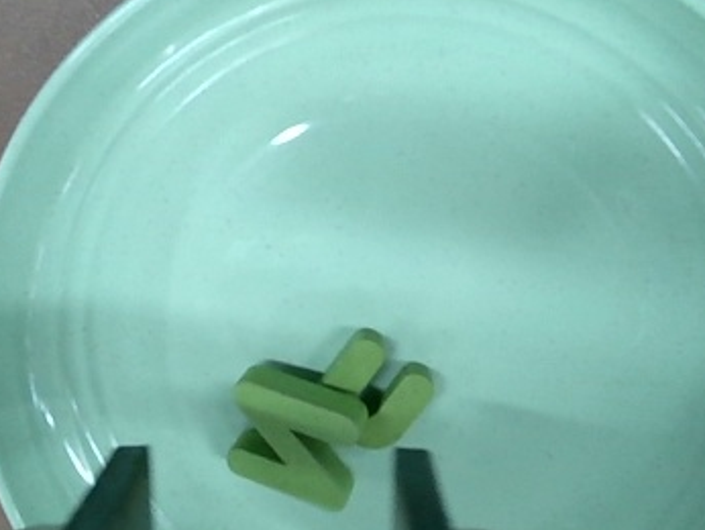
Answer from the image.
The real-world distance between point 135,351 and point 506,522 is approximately 10.2 centimeters.
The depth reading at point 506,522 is 20.2 centimeters.
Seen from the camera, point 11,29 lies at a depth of 18.8 centimeters.
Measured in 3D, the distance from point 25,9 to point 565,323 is 15.1 centimeters.
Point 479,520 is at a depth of 20.3 centimeters.
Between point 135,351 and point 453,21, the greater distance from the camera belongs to point 135,351.
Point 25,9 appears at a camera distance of 18.6 centimeters.
